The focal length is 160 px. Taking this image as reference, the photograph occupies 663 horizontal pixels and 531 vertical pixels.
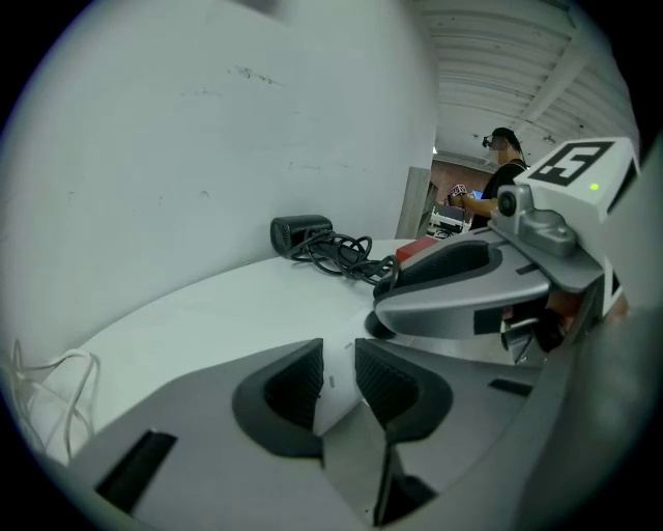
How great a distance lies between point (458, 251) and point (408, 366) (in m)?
0.093

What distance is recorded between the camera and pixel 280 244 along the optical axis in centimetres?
27.4

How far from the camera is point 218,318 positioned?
0.504 feet

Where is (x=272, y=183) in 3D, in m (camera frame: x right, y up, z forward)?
(-0.106, 0.146, 0.249)

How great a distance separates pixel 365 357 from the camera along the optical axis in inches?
3.65

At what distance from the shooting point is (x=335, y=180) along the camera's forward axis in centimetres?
37.3

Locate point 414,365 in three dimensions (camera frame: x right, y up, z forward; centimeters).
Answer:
(3.8, -4.7, 6.0)

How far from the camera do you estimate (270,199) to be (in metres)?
0.259

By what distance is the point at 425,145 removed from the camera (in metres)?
0.991

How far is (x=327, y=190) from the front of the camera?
0.365 meters

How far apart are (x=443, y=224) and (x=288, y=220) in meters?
4.416

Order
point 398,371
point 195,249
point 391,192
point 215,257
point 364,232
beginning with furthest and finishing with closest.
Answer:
1. point 391,192
2. point 364,232
3. point 215,257
4. point 195,249
5. point 398,371

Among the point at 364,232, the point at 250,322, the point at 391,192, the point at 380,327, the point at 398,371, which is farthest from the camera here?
the point at 391,192

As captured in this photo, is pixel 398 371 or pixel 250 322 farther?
pixel 250 322

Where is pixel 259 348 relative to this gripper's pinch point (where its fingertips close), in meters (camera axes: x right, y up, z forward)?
(-0.080, -0.029, 0.025)

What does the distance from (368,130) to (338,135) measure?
159 millimetres

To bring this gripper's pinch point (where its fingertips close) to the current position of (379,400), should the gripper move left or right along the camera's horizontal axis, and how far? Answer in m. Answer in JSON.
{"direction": "right", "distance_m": 0.019}

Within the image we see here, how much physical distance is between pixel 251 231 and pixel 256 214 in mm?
32

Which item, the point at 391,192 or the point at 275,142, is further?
the point at 391,192

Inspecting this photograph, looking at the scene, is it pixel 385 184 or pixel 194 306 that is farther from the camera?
pixel 385 184

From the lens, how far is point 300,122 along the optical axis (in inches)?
9.18

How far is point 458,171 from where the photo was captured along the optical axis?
13.360ft

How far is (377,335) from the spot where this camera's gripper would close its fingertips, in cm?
3.2

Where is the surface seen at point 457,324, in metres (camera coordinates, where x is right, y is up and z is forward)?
(0.065, -0.031, 0.066)

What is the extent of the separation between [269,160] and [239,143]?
58 mm

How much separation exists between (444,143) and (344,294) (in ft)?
18.870

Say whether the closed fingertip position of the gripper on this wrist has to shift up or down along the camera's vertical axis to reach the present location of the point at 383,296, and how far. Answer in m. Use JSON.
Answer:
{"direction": "up", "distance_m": 0.033}
